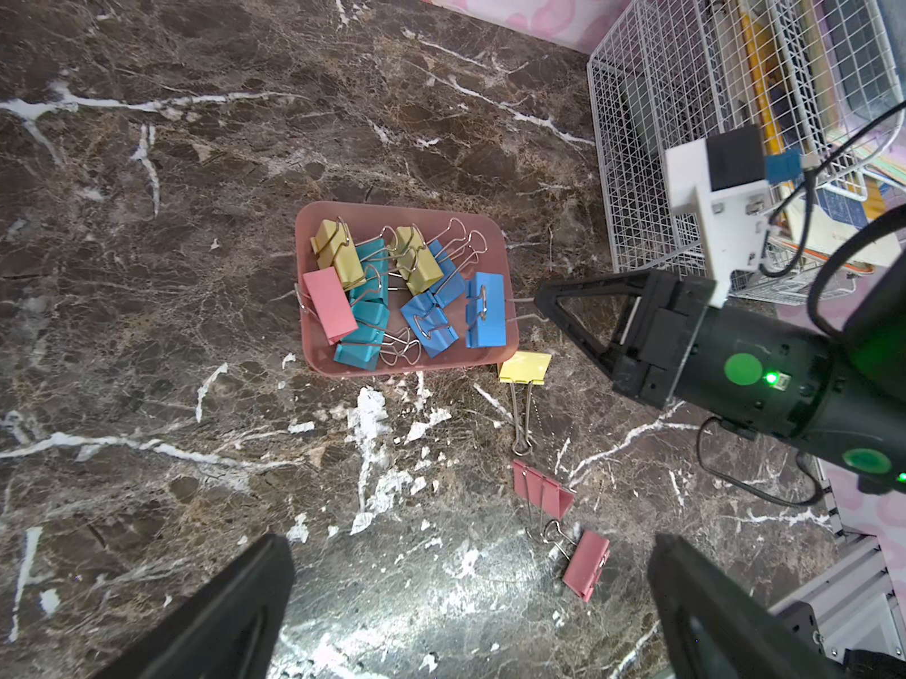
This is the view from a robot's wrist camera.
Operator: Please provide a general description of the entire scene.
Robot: A reddish tray containing colorful binder clips rests on a dark, marbled surface with white veins, and a few more clips lie nearby. A black robotic arm with green lights and a pointed gripper extends from the right. A white wire rack holding papers and other items stands in the upper right.
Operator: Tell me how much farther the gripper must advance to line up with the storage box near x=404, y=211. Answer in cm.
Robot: 27.3cm from the fingertips.
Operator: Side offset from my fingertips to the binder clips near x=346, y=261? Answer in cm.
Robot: Best guess: 10.0cm to the left.
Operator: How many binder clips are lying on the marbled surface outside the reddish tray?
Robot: Three binder clips
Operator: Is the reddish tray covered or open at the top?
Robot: Open at the top
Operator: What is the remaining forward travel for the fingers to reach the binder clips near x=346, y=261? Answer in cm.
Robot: 23.6cm more.
